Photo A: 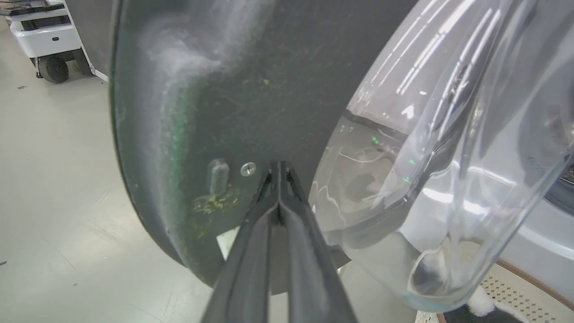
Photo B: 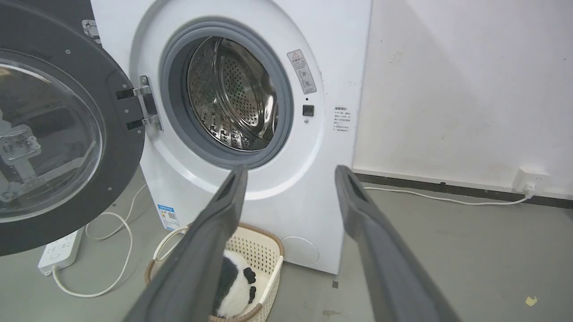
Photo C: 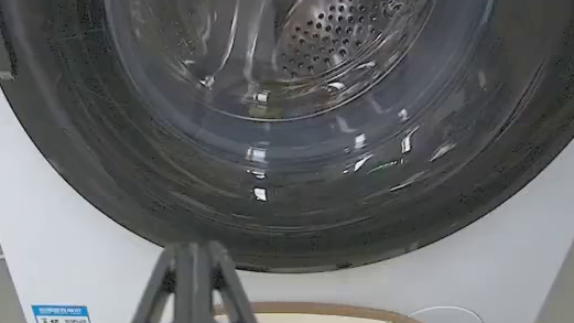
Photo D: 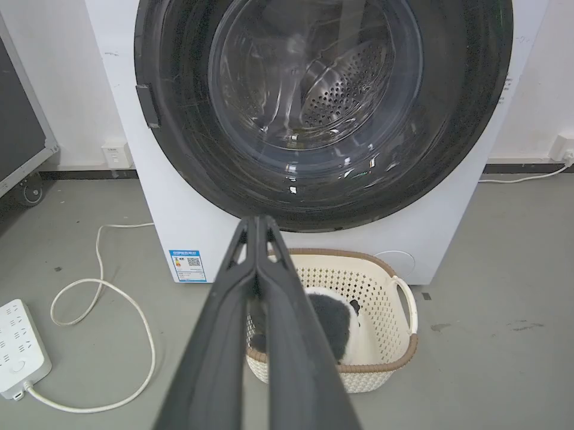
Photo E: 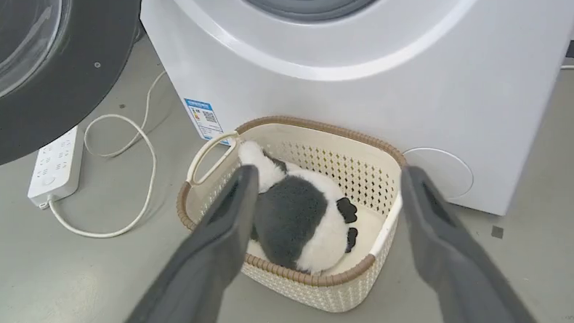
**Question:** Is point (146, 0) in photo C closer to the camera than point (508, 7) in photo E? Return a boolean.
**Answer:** false

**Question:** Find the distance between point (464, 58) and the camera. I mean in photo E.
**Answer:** 14.8 inches

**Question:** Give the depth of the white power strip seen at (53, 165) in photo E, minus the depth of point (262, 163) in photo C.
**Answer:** 13.5 inches

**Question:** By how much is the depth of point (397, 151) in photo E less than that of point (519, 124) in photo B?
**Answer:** 10.6 inches

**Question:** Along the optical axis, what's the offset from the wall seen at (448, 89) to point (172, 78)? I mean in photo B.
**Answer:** -9.9 inches

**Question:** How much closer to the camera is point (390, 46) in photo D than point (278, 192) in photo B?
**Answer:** 4.4 inches

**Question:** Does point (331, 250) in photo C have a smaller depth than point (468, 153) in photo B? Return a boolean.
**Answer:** true

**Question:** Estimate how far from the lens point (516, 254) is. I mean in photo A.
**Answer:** 16.5 inches

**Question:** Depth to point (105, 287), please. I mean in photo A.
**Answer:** 20.9 inches

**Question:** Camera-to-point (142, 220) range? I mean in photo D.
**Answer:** 37.1 inches

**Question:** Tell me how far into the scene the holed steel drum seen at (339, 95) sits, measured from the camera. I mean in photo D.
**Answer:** 18.5 inches

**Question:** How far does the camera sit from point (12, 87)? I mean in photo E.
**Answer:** 15.6 inches

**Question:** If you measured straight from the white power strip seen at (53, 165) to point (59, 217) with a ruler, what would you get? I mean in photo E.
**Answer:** 6.3 inches

